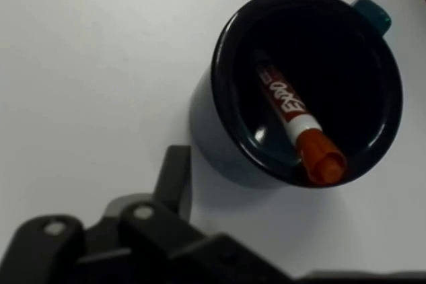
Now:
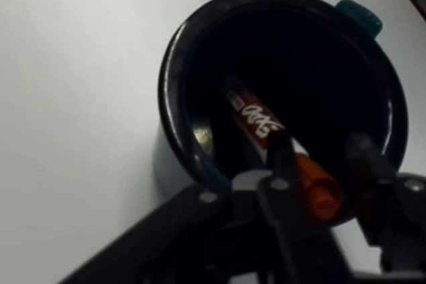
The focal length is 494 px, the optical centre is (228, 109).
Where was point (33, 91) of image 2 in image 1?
[92, 49]
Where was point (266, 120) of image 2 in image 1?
[290, 97]
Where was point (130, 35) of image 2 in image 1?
[173, 4]
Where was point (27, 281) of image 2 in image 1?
[88, 203]
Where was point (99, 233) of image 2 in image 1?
[145, 170]
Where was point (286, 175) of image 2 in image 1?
on the gripper
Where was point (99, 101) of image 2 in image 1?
[147, 61]
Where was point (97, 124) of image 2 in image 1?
[145, 81]
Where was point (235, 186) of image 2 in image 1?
on the gripper
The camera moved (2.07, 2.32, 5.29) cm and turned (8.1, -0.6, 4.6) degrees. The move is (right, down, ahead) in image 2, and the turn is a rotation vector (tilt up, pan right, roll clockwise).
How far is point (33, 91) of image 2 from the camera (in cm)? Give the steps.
Match in image 1: (92, 49)
Lens distortion: small
Corrected for the turn = (92, 49) rotated by (-8.1, 0.6, -4.6) degrees = (97, 130)
Disparity in x = 97 - 33 = 64 px
Pixels from centre = 97 - 228 = -131 px
Depth = (focal length · move right - pixels from centre · move ahead) / disparity = (494 · 2.07 - (-131) · 5.29) / 64 = (1022.58 - (-692.99)) / 64 = 1715.57 / 64 = 26.8 cm
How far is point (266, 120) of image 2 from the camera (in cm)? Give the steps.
Match in image 1: (290, 97)
Lens distortion: small
Corrected for the turn = (290, 97) rotated by (-8.1, 0.6, -4.6) degrees = (297, 162)
Disparity in y = 162 - 120 = 42 px
Pixels from centre = 162 - 109 = 53 px
Depth = (focal length · move down - pixels from centre · move ahead) / disparity = (494 · 2.32 - 53 · 5.29) / 42 = (1146.08 - 280.37) / 42 = 865.71 / 42 = 20.6 cm
